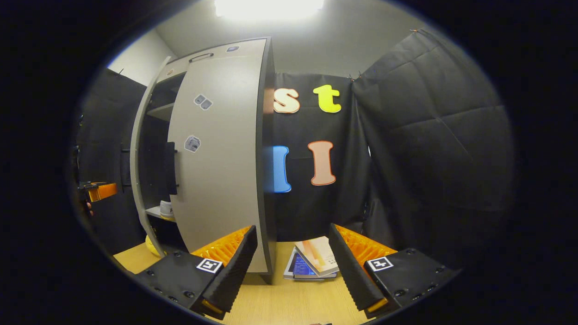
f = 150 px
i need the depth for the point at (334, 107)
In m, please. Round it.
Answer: 0.95 m
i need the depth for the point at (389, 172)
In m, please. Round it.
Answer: 0.67 m
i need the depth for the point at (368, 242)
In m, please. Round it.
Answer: 0.09 m
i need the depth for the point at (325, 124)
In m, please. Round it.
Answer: 0.94 m
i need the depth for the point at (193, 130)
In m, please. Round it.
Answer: 0.32 m
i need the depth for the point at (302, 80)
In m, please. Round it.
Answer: 0.95 m
